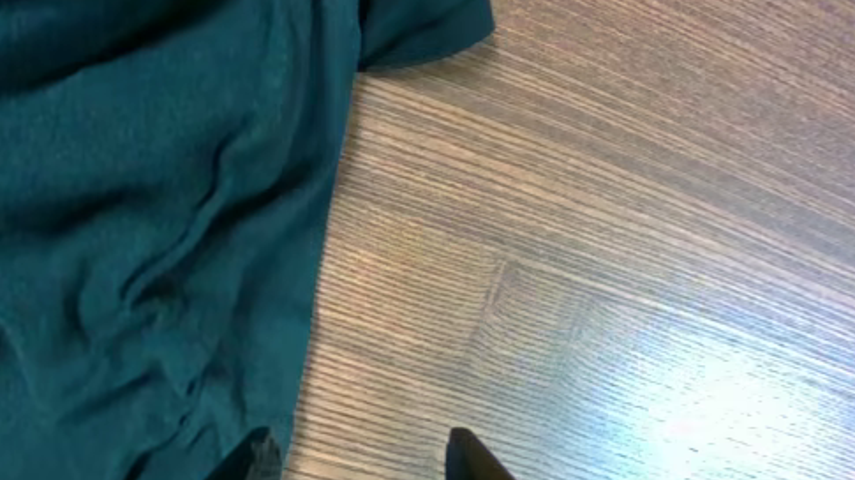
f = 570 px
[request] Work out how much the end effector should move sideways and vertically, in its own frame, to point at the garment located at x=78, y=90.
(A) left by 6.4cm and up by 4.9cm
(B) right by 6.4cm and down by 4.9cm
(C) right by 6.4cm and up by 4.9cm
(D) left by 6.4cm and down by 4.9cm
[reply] (A) left by 6.4cm and up by 4.9cm
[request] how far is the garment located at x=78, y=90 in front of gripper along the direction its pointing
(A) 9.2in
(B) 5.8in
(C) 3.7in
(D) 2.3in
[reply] (D) 2.3in
